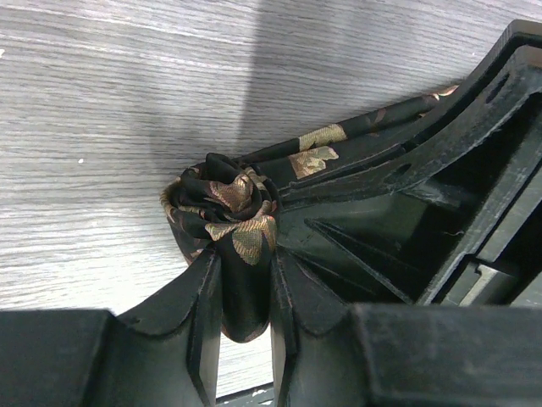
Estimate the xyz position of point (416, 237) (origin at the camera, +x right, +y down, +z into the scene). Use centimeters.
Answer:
(4.8, 1.1, 12.3)

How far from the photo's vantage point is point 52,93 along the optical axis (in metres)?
0.130

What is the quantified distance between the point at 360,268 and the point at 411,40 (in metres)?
0.131

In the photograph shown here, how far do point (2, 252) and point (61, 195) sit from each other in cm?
3.5

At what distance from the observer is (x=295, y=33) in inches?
6.50

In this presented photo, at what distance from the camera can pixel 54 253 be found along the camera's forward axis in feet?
0.515

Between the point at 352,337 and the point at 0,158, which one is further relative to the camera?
the point at 0,158

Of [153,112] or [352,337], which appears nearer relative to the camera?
[352,337]

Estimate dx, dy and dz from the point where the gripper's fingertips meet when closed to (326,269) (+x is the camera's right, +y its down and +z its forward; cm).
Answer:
(3.3, 0.8, 0.3)

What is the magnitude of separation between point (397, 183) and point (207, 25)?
9.8cm

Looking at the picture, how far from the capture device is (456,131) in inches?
3.77

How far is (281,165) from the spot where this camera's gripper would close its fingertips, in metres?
0.051

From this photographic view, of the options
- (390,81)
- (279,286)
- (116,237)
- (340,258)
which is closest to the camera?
(279,286)

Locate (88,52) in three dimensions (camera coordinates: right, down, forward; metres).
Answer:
(-0.067, -0.055, 0.130)

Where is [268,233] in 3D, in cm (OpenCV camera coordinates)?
(-0.1, 1.0, 12.2)

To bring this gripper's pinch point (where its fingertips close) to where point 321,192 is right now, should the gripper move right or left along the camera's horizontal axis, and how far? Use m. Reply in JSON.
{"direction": "right", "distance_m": 0.029}

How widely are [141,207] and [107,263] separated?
33 millimetres

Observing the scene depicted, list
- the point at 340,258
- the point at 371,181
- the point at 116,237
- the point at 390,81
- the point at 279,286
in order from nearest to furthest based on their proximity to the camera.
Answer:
the point at 279,286
the point at 371,181
the point at 340,258
the point at 116,237
the point at 390,81

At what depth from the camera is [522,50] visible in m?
0.086

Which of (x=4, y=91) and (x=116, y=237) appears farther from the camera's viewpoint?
(x=116, y=237)

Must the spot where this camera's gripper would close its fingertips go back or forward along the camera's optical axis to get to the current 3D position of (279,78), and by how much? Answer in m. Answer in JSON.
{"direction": "forward", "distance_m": 0.022}

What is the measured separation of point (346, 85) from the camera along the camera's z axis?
191 mm

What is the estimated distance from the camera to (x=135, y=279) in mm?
183

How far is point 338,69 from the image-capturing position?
18.4 cm

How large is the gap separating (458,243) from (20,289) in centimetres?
17.5

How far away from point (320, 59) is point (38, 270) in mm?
163

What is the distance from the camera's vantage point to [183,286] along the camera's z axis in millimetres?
93
